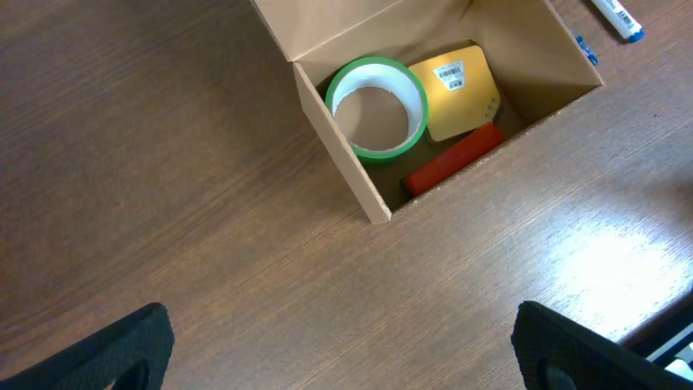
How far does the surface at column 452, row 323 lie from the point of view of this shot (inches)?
13.2 inches

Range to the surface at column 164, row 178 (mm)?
339 millimetres

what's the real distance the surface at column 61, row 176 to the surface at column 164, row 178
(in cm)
9.9 centimetres

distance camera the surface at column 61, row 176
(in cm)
33.6 centimetres

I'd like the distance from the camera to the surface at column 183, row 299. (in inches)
12.9 inches

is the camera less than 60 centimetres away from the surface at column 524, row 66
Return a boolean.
True

